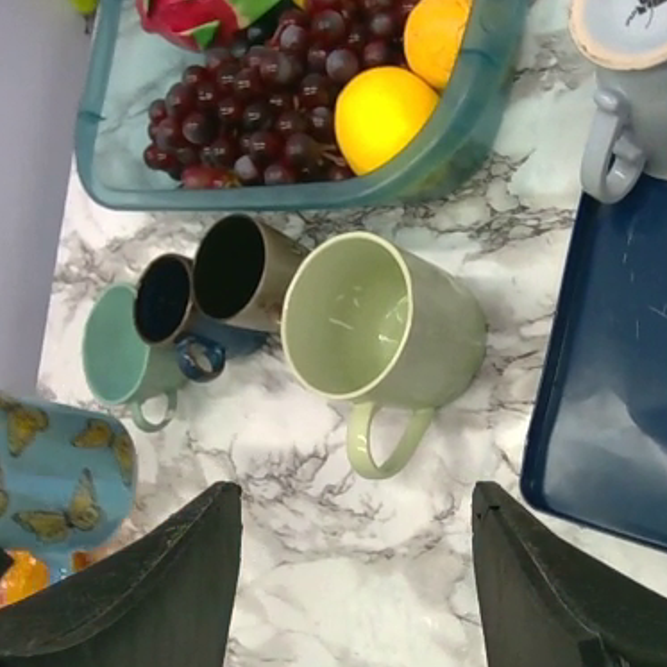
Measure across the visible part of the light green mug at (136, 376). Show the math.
Actual size: about 10.9 cm
Opposite edges: (93, 308), (167, 424)
Apparent size = sqrt((167 - 93)^2 + (424 - 308)^2) = 138 px
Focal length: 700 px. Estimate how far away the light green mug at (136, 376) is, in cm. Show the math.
Depth = focal length * actual size / apparent size = 700 * 10.9 / 138 = 55.3 cm
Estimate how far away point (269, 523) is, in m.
0.498
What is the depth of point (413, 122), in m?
0.391
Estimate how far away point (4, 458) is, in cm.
34.9
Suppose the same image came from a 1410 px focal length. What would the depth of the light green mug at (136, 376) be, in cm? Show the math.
Depth = focal length * actual size / apparent size = 1410 * 10.9 / 138 = 111.4 cm
